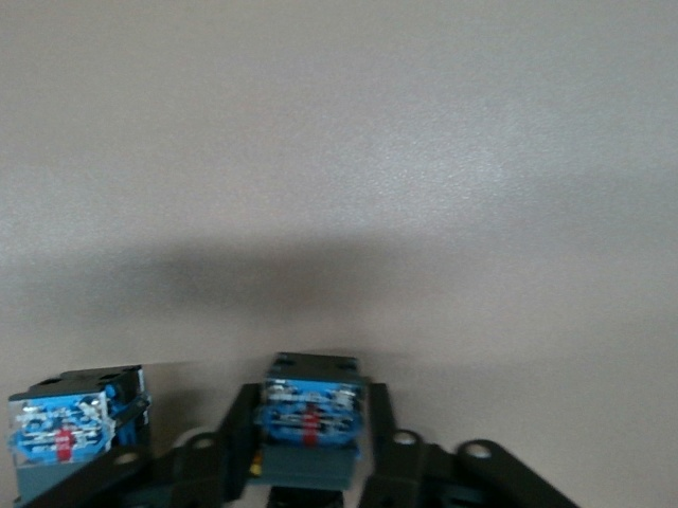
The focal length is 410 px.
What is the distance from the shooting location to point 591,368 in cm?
16.6

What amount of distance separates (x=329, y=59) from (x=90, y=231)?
0.383 ft

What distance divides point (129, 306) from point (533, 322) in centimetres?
16.4

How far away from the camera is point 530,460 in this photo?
170 millimetres

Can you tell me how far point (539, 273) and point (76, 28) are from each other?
205 mm

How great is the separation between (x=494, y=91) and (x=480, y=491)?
0.449 ft

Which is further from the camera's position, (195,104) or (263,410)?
(195,104)

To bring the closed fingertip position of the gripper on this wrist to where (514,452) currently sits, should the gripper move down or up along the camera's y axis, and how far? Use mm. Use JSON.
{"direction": "down", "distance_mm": 22}

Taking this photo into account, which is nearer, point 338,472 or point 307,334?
point 338,472

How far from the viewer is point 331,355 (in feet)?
0.547

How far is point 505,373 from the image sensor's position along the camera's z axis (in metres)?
0.167

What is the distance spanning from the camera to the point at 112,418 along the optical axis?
0.146 m

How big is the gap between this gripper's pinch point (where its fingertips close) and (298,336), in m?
0.028

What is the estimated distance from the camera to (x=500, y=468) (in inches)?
3.96

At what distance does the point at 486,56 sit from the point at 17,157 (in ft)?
0.618

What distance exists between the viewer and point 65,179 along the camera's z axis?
16.2 cm

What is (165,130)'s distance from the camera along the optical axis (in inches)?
6.30

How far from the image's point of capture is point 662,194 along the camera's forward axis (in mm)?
160

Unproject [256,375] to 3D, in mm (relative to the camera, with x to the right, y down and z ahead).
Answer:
(-35, 49, 168)

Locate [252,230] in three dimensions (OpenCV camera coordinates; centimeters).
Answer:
(-3.5, -1.0, 16.3)

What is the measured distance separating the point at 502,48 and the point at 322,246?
103 mm

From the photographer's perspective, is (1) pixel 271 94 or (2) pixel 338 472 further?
(1) pixel 271 94

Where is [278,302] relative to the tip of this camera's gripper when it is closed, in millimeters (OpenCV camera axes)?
(-15, -41, 1)

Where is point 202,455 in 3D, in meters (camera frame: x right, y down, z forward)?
(-0.037, 0.054, 0.110)

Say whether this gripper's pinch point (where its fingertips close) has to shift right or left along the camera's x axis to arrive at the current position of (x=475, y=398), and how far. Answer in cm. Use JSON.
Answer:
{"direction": "right", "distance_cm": 6.6}
